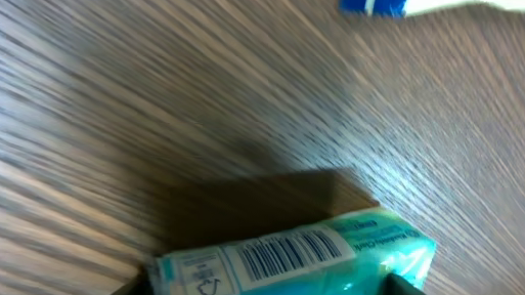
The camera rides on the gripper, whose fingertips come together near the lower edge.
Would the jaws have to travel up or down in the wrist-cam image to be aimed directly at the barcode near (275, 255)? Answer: Up
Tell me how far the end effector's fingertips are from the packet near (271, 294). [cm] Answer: 1.6 centimeters
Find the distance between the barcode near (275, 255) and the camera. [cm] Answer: 8.9 centimeters
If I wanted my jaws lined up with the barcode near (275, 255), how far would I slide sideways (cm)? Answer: Right by 0.3 centimeters
